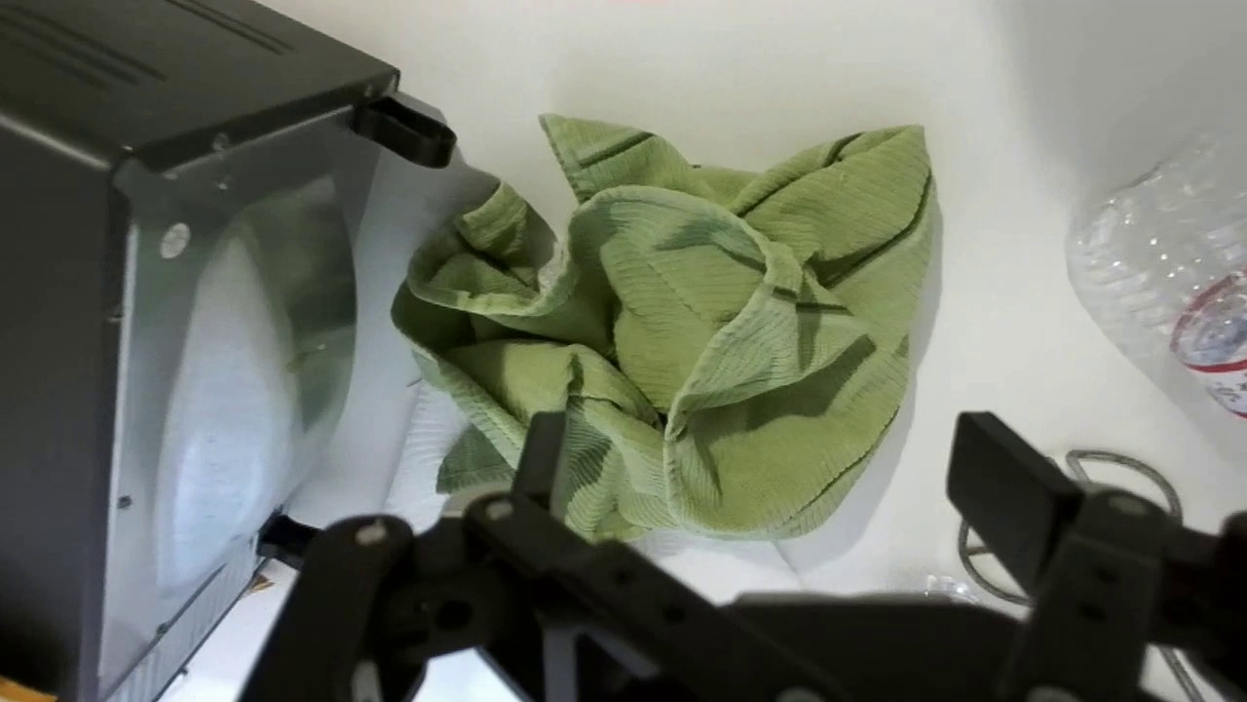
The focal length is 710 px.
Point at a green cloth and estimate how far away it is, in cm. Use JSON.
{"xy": [695, 320], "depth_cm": 35.6}
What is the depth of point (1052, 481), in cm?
12.6
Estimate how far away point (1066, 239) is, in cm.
35.6
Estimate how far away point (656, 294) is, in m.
0.372
